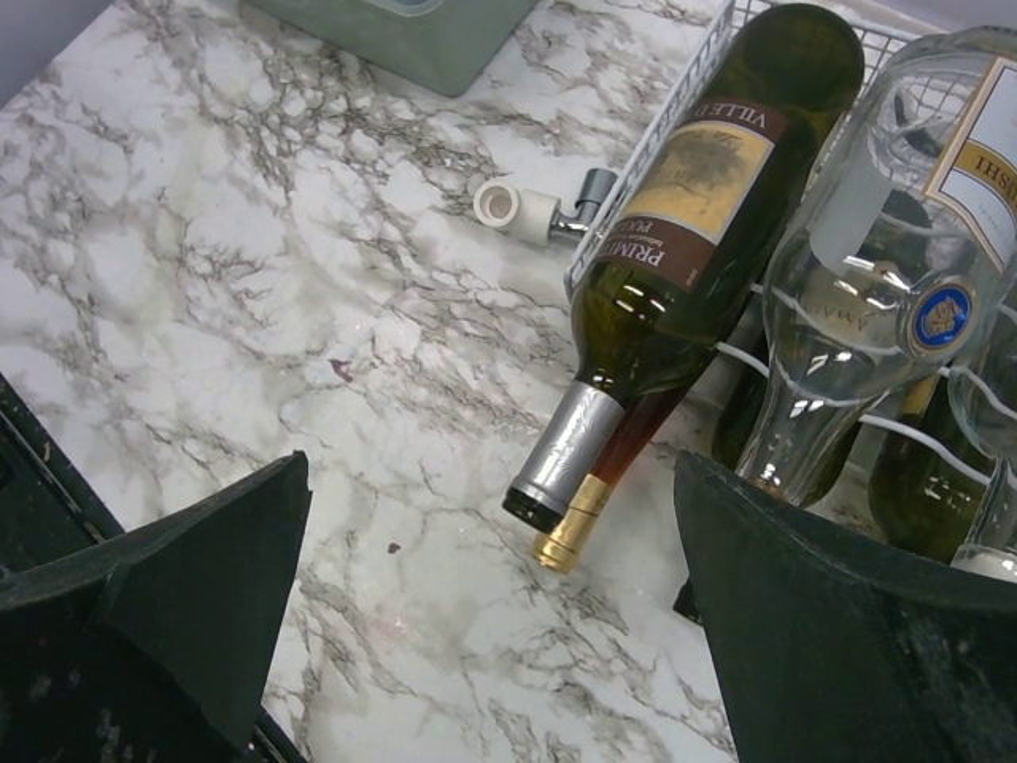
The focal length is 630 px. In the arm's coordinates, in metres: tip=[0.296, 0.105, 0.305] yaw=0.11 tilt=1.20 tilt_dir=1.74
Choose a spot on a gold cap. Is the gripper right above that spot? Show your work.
Gold cap: at (556, 549)
Spot straight below the gripper: (553, 526)
Error right in the image ≈ -0.009 m
Error up in the image ≈ -0.002 m
Image right, in the arm's axes = (cos(yaw), sin(yaw)) = (cos(0.11), sin(0.11)) = (0.994, 0.110)
Image up, in the arm's axes = (-sin(yaw), cos(yaw)) = (-0.110, 0.994)
Move = error right × image right + error up × image up = -0.009 × (0.994, 0.110) + (-0.002) × (-0.110, 0.994) = (-0.009, -0.003) m
Target = tip + move = (0.296, 0.105) + (-0.009, -0.003) = (0.287, 0.102) m
Distance to move = √((-0.009)² + (-0.003)²) = 0.009 m
Lined up (within 0.02 m)? 0.009 < 0.02, so yes
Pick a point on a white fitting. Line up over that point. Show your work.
White fitting: at (520, 213)
Spot straight below the gripper: (553, 526)
Error right in the image ≈ -0.027 m
Error up in the image ≈ 0.235 m
Image right, in the arm's axes = (cos(yaw), sin(yaw)) = (cos(0.11), sin(0.11)) = (0.994, 0.110)
Image up, in the arm's axes = (-sin(yaw), cos(yaw)) = (-0.110, 0.994)
Move = error right × image right + error up × image up = -0.027 × (0.994, 0.110) + 0.235 × (-0.110, 0.994) = (-0.053, 0.231) m
Target = tip + move = (0.296, 0.105) + (-0.053, 0.231) = (0.243, 0.336) m
Distance to move = √((-0.053)² + 0.231²) = 0.237 m
Lined up before moving (within 0.02 m)? 0.237 ≥ 0.02, so no
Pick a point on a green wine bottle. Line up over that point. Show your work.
Green wine bottle: at (661, 293)
Spot straight below the gripper: (553, 526)
Error right in the image ≈ 0.055 m
Error up in the image ≈ 0.096 m
Image right, in the arm's axes = (cos(yaw), sin(yaw)) = (cos(0.11), sin(0.11)) = (0.994, 0.110)
Image up, in the arm's axes = (-sin(yaw), cos(yaw)) = (-0.110, 0.994)
Move = error right × image right + error up × image up = 0.055 × (0.994, 0.110) + 0.096 × (-0.110, 0.994) = (0.044, 0.101) m
Target = tip + move = (0.296, 0.105) + (0.044, 0.101) = (0.340, 0.206) m
Distance to move = √(0.044² + 0.101²) = 0.110 m
Lined up before moving (within 0.02 m)? 0.110 ≥ 0.02, so no
